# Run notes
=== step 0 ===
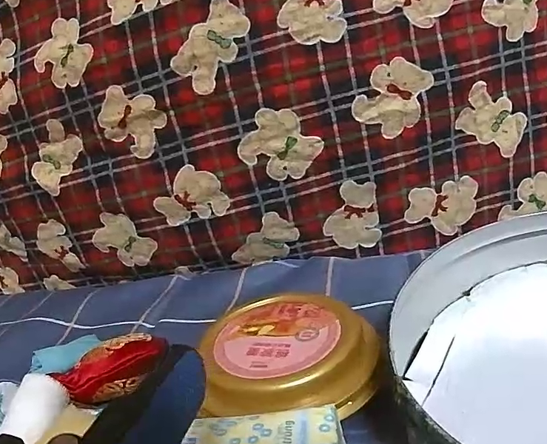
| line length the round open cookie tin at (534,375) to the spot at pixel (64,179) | 46.4 centimeters |
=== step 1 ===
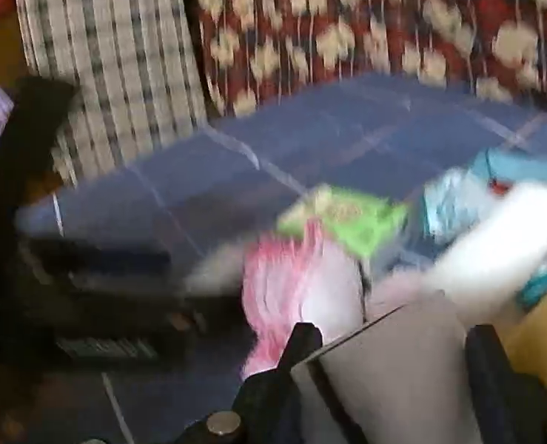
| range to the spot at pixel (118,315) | 15.9 centimeters |
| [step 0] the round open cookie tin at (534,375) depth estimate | 22.5 centimeters |
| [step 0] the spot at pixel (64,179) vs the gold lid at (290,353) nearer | The gold lid at (290,353) |
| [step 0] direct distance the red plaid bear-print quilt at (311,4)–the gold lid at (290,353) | 28.4 centimeters |
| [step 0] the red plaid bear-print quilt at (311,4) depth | 36.0 centimeters |
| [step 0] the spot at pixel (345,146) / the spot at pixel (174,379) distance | 34.1 centimeters |
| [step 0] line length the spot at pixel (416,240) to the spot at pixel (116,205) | 31.5 centimeters |
